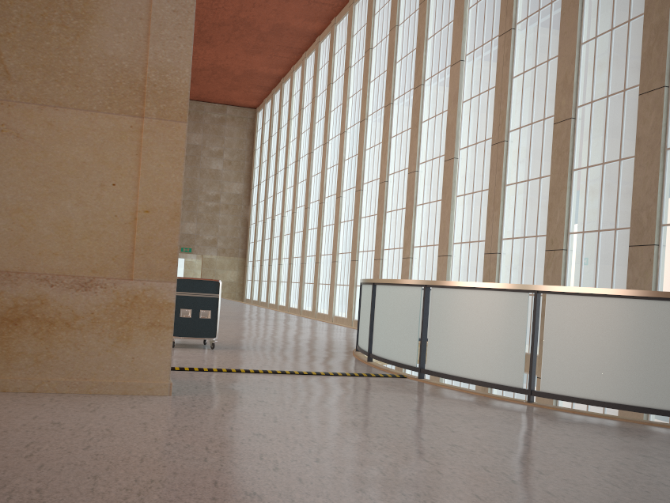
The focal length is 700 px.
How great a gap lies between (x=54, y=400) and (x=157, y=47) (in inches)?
179

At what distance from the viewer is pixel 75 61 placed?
868cm

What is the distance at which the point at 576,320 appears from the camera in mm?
10049

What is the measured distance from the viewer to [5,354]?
8294mm

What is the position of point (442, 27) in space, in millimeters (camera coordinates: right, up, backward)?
(4133, 8628, -27559)

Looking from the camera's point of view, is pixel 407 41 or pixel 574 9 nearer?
pixel 574 9

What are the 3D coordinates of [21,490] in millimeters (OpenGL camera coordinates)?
(-2136, -1631, -4637)

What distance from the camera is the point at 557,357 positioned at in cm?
1018

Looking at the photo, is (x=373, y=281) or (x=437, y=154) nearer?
(x=373, y=281)

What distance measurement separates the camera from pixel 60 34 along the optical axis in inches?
340

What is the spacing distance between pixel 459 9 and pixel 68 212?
67.9 ft

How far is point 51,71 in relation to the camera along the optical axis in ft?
28.2

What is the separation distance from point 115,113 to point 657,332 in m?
7.62

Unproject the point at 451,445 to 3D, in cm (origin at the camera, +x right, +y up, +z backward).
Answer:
(118, -198, -710)

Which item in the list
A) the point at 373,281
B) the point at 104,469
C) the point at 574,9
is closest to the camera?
the point at 104,469

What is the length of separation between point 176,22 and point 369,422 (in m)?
5.58

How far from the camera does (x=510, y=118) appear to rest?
22143 millimetres

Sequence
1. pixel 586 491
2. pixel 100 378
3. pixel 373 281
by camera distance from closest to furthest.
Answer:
1. pixel 586 491
2. pixel 100 378
3. pixel 373 281

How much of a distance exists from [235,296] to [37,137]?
55.2m

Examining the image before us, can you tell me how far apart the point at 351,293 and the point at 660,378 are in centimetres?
2567

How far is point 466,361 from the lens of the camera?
1139 cm

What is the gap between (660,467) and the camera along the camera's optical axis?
6.79 meters

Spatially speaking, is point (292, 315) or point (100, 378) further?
point (292, 315)
